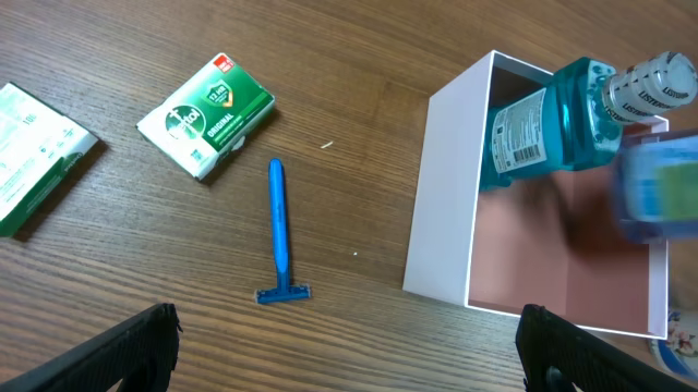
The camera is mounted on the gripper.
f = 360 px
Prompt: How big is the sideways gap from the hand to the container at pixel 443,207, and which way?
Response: 74 millimetres to the right

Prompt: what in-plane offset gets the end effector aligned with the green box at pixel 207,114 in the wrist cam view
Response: 104 millimetres to the left / 12 millimetres up

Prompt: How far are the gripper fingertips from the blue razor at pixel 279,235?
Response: 189 millimetres

